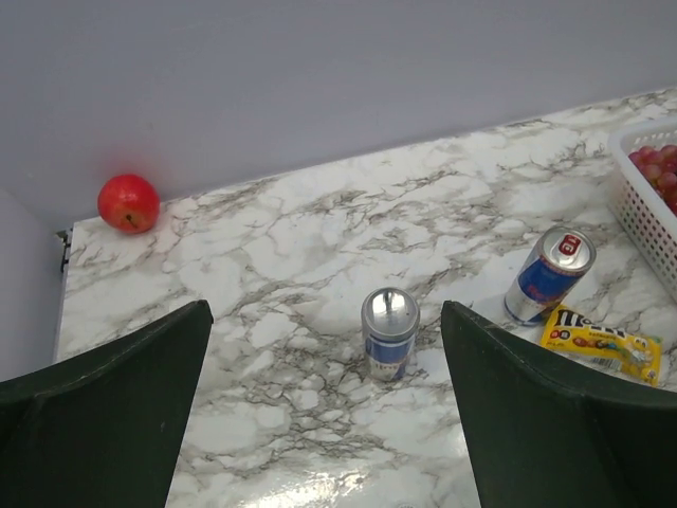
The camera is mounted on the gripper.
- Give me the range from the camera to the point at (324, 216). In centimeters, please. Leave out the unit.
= 59.8
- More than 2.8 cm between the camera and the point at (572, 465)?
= yes
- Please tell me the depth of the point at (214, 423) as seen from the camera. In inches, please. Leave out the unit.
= 17.9
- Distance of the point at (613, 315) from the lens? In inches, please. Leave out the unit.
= 19.3
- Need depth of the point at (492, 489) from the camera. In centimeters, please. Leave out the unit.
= 10.2
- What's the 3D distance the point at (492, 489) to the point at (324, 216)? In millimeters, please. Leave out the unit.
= 514
